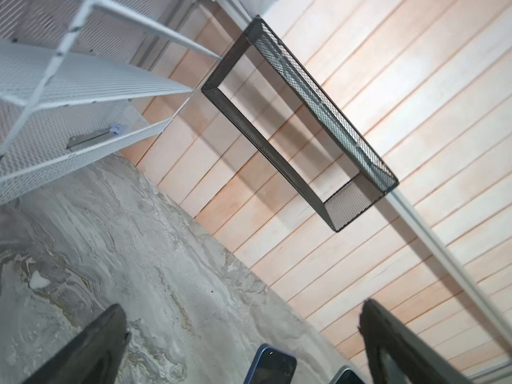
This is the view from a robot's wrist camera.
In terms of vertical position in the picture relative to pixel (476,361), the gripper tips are further up.
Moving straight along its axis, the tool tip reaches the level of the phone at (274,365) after 94mm.
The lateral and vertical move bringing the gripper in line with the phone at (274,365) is 36mm right and 225mm down.
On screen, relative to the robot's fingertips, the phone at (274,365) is lower.
